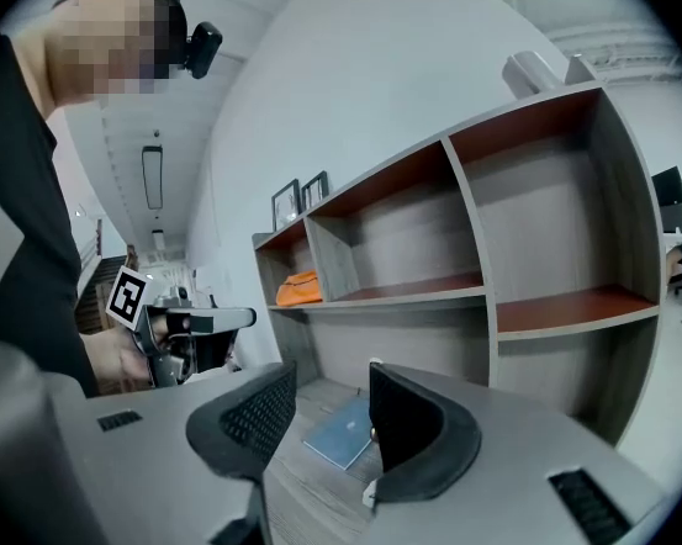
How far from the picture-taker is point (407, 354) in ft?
1.424

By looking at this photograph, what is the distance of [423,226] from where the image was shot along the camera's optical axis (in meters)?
0.370

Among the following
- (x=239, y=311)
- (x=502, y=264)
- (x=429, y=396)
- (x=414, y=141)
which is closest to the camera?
(x=429, y=396)

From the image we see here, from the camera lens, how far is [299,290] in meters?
0.495

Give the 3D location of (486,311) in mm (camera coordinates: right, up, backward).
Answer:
(281, -73, -307)

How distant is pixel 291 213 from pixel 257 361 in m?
1.144

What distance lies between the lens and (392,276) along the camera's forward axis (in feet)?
1.431

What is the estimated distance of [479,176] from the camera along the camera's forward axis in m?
0.280

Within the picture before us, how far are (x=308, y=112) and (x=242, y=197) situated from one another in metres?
0.636

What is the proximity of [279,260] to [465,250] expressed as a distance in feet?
1.920

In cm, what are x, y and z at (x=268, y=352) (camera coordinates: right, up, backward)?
(-43.8, -48.3, -102.6)

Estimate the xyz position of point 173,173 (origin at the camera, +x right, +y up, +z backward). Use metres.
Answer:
(-2.112, 1.285, -1.691)

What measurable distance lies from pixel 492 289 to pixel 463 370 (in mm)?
257

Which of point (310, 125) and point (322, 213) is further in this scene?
point (310, 125)

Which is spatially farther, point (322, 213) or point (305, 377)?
point (305, 377)

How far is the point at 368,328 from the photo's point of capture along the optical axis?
1.663 feet

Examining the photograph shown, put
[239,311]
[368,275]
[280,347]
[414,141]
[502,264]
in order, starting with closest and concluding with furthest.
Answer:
[239,311]
[502,264]
[414,141]
[368,275]
[280,347]

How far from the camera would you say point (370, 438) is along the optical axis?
0.342 m

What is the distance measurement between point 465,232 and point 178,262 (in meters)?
5.798

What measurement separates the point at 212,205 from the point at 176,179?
4.220 ft

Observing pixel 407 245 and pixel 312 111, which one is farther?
pixel 312 111

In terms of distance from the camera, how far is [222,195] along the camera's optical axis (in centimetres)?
119.1

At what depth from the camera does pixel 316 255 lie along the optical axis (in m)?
0.408
